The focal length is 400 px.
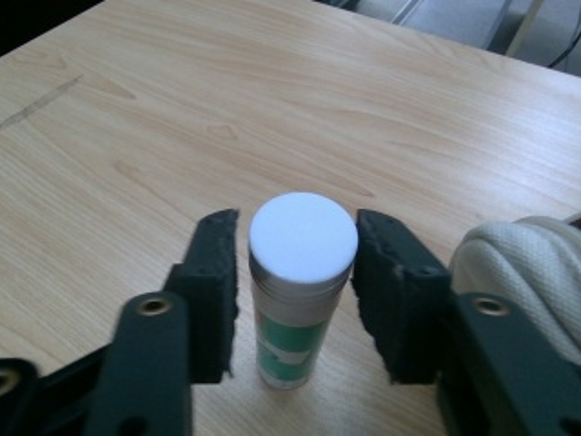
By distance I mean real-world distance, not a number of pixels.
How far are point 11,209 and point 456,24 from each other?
186.3 centimetres

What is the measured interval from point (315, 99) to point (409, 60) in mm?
91

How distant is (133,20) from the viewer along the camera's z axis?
0.335 m

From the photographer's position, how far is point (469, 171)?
242 mm

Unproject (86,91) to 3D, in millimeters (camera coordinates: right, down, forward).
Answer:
(-147, -91, 273)

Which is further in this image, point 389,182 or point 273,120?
point 273,120

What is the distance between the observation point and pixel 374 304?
8.4cm

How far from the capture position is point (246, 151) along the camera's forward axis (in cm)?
24.3

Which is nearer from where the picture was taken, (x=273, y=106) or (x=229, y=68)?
(x=273, y=106)

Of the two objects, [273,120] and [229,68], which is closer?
[273,120]

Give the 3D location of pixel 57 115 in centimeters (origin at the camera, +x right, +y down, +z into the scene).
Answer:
(-15.9, -7.0, 25.7)

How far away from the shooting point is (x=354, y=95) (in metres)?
0.282

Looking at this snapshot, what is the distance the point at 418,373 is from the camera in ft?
0.253

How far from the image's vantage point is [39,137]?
0.244 m

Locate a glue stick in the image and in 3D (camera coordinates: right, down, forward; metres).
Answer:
(298, 273), at (0.001, 0.011, 0.078)

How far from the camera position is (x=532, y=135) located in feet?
0.867

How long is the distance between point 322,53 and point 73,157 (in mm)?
200

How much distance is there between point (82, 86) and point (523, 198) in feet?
0.981
